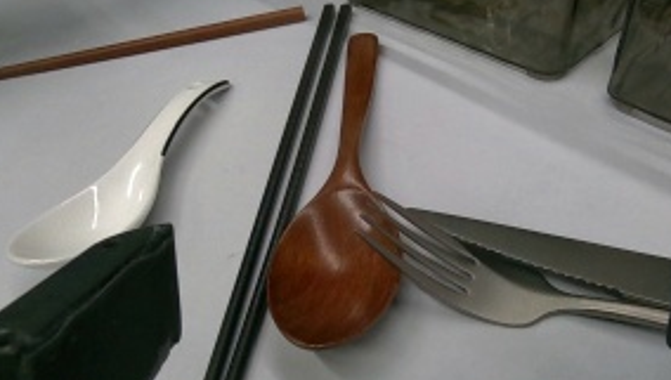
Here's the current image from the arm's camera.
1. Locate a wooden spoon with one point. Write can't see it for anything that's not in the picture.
[334, 249]
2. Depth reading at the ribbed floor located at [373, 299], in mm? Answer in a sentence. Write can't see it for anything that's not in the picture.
can't see it
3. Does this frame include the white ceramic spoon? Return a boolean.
true
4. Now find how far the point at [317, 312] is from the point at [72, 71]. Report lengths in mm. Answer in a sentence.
The point at [72, 71] and the point at [317, 312] are 248 mm apart.
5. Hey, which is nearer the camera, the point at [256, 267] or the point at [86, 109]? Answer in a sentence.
Of the point at [256, 267] and the point at [86, 109], nearest the camera position is the point at [256, 267].
